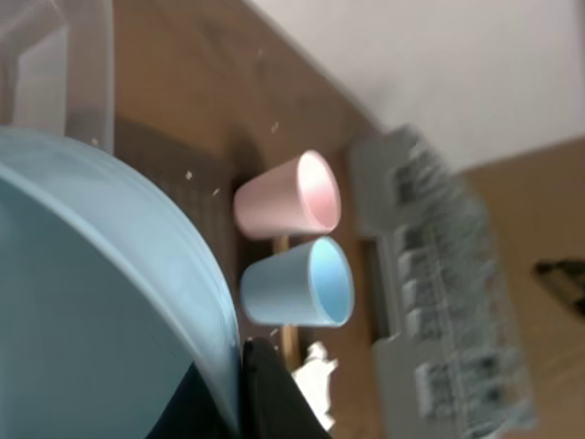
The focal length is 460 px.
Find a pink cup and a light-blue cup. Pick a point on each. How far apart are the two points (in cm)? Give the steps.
Pink cup: at (286, 202), depth ≈ 41.0 cm
Light-blue cup: at (296, 283), depth ≈ 38.5 cm
Gap in the image plane ≈ 6.7 cm
Depth gap = 41.0 − 38.5 = 2.5 cm
Distance = √(gap in the image plane² + depth gap²) = √(6.7² + 2.5²) = 7.2 cm
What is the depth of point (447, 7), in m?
0.645
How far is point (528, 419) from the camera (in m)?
0.933
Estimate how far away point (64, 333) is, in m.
0.133
